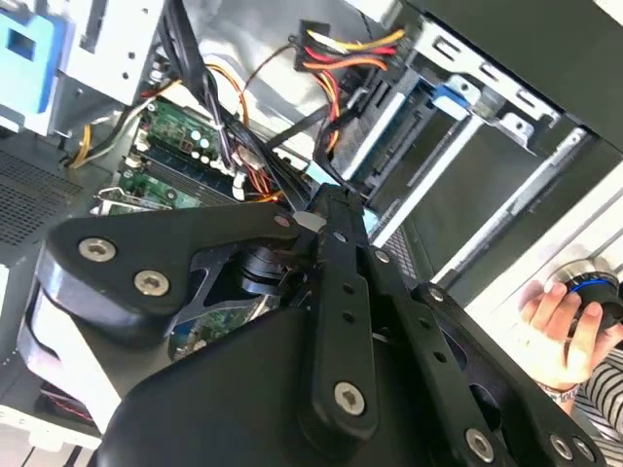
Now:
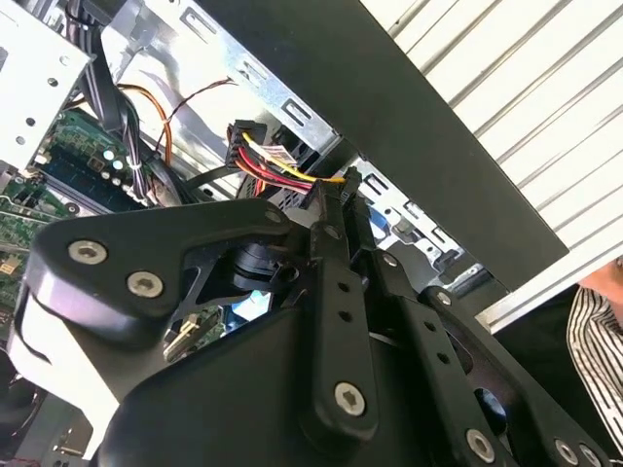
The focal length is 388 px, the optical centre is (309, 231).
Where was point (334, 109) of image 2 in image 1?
out of view
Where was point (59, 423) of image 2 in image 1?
hidden
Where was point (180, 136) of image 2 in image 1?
[255, 109]
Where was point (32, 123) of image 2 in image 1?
[133, 56]
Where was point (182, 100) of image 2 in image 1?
[253, 72]
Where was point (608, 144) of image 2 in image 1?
out of view
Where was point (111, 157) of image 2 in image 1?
[198, 137]
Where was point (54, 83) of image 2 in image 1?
[146, 12]
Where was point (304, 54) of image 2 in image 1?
out of view
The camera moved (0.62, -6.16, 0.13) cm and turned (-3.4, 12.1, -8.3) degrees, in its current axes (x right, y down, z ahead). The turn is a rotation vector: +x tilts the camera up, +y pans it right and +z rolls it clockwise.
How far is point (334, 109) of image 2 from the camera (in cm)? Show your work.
Same point in image 1: out of view, so can't triangulate
Depth by eye ≈ 14.4 cm
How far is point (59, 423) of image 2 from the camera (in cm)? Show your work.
Same point in image 1: hidden, so can't triangulate
Depth by eye ≈ 36.6 cm
